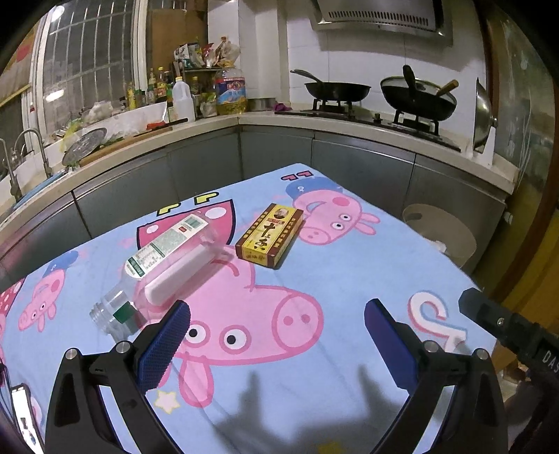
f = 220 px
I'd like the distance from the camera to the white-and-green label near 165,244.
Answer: Roughly 229 millimetres.
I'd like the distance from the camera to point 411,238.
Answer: Roughly 322 millimetres.
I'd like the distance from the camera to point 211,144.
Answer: Roughly 819 millimetres.
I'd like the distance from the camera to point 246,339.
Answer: Roughly 209 millimetres.
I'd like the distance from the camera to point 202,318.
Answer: Roughly 226 millimetres.
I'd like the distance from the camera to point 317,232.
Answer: Roughly 345 millimetres.
